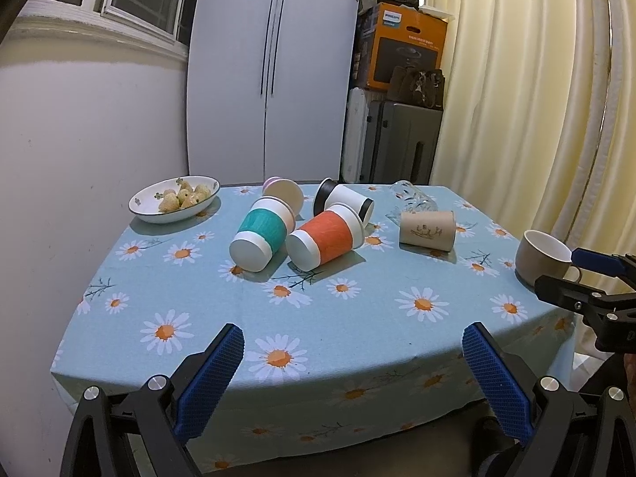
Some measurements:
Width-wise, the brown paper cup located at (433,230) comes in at two inches.
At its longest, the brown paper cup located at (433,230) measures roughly three inches.
